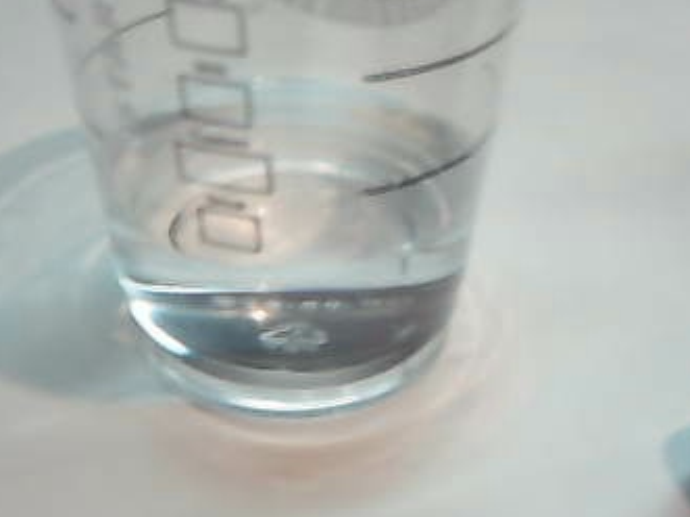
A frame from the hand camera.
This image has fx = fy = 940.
**Question:** Please verify whether the lens is less than 38 cm from the spot at (549, 363). Answer yes or no.
**Answer:** yes

**Question:** Estimate the camera's range to the spot at (284, 57).
**Answer:** I'd estimate 12.9 cm.

**Question:** What's the depth of the spot at (303, 405) in this frame?
**Answer:** It's about 17.8 cm away.

